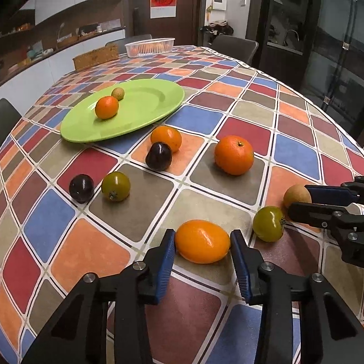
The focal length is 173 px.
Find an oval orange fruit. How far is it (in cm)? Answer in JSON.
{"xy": [202, 245], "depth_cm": 10.1}
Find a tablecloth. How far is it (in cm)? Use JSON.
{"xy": [295, 151], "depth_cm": 20.8}
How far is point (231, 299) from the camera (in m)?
0.10
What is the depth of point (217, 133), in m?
0.21
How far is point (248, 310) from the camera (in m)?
0.10
